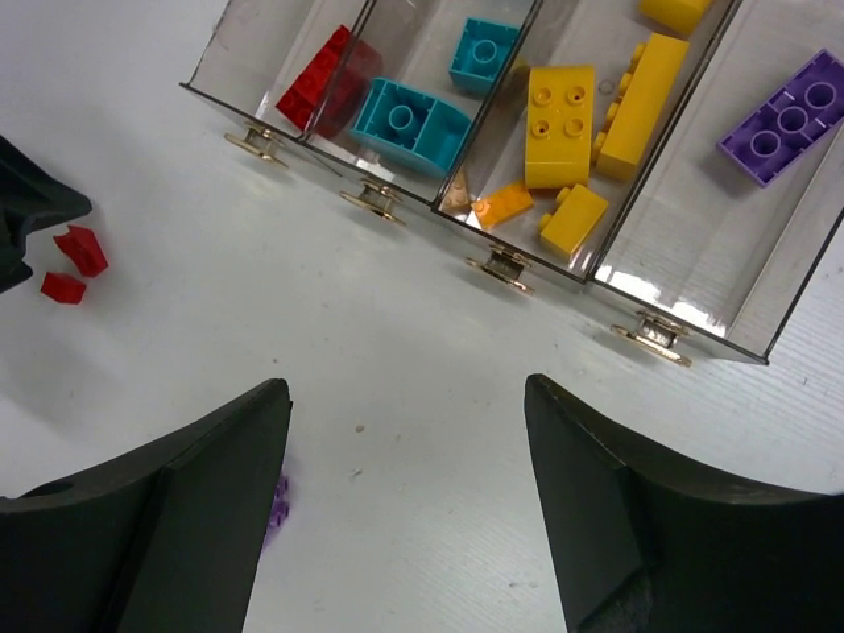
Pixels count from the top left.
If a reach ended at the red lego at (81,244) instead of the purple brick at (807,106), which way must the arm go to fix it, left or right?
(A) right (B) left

A

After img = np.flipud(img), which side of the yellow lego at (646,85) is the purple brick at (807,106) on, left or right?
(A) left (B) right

B

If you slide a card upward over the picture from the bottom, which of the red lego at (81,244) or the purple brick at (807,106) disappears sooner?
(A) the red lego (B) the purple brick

A

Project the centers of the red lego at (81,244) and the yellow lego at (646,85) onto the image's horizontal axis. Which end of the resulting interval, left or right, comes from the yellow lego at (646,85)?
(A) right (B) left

A

